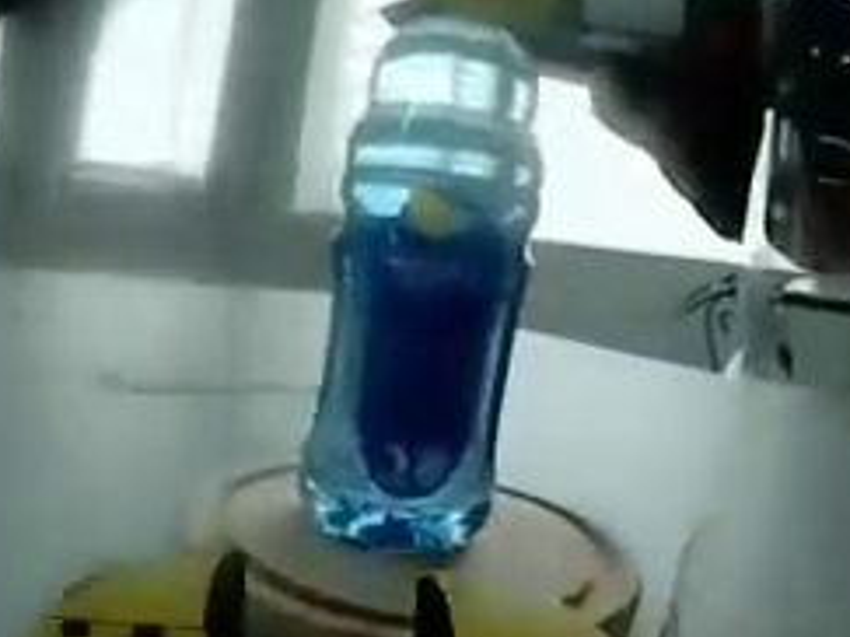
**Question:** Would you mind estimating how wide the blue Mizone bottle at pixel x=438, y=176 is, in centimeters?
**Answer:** 6.3

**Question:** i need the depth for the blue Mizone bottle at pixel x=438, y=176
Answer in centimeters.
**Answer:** 22.7

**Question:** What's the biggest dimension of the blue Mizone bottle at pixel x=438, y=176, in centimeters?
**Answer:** 17.6

